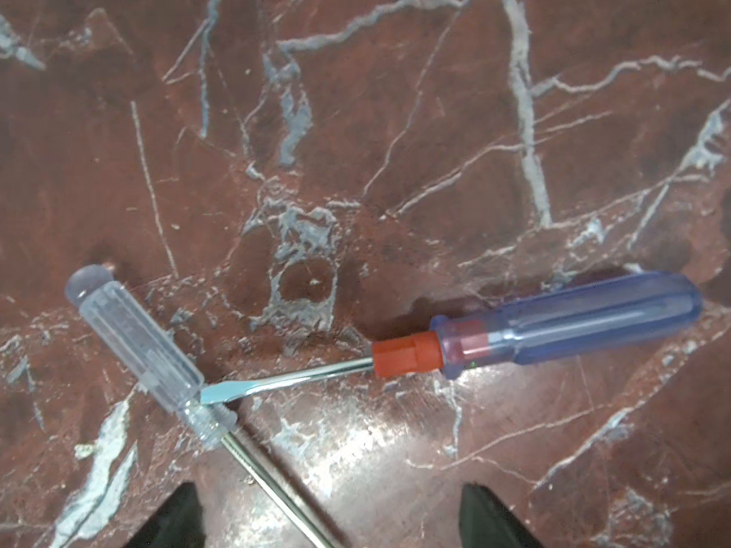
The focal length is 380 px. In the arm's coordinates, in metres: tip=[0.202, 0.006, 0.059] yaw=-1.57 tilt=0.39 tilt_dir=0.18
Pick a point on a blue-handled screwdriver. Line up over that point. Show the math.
Blue-handled screwdriver: at (565, 320)
Going straight down, the gripper lands at: (340, 419)
Offset right in the image ≈ 0.072 m
Offset up in the image ≈ 0.039 m
Image right, in the arm's axes = (cos(yaw), sin(yaw)) = (cos(-1.57), sin(-1.57)) = (0.001, -1.000)
Image up, in the arm's axes = (-sin(yaw), cos(yaw)) = (1.000, 0.001)
Move = offset right × image right + offset up × image up = 0.072 × (0.001, -1.000) + 0.039 × (1.000, 0.001) = (0.039, -0.072) m
Target = tip + move = (0.202, 0.006) + (0.039, -0.072) = (0.241, -0.066) m
Distance to move = √(0.039² + (-0.072)²) = 0.082 m
Lined up already (within 0.02 m)? 0.082 ≥ 0.02, so no
